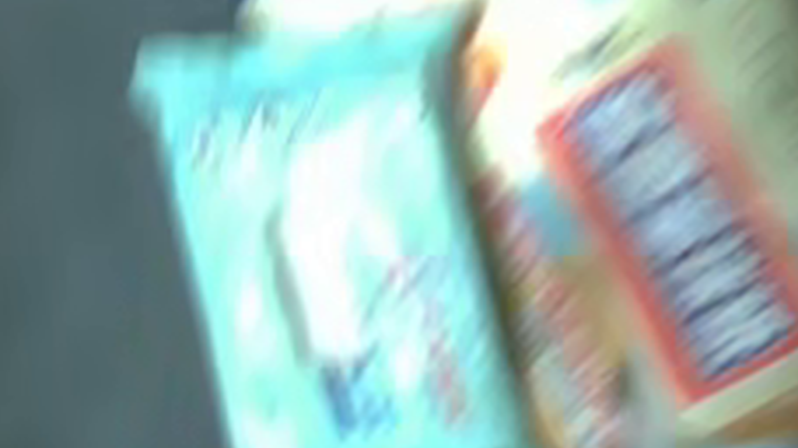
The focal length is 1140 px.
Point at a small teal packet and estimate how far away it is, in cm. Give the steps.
Pixel: (302, 124)
Opposite edges: (198, 296), (477, 245)
Size in pixels = √((477 - 198)² + (296 - 245)²) = 284 px
Physical size ≈ 7.2 cm
Depth = focal length · physical size / size in pixels = 1140 · 7.2 / 284 = 28.9 cm
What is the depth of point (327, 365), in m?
0.281
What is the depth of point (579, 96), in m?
0.295
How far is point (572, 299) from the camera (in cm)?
29.4
